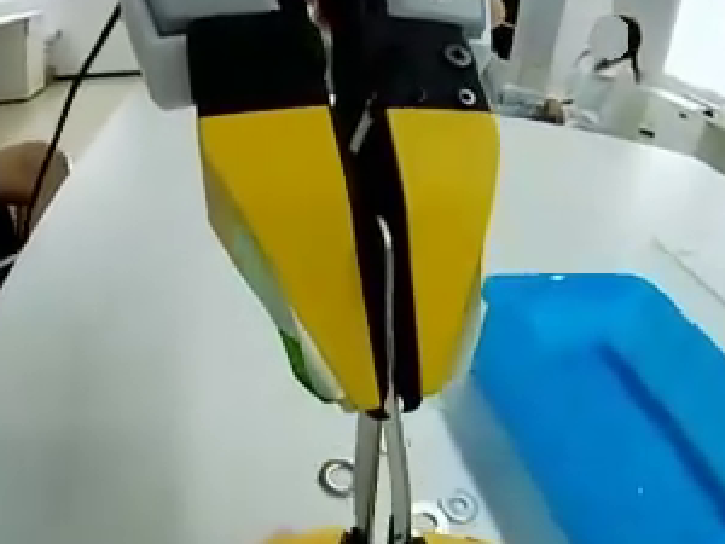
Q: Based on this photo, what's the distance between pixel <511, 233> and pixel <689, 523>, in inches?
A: approximately 11.4 inches
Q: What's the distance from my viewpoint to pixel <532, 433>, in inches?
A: approximately 8.1 inches
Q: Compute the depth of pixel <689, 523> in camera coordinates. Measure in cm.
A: approximately 18.3 centimeters
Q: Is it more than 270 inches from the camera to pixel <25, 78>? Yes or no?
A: no
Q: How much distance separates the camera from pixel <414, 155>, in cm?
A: approximately 8.0 centimeters
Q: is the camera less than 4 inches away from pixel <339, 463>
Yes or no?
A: no
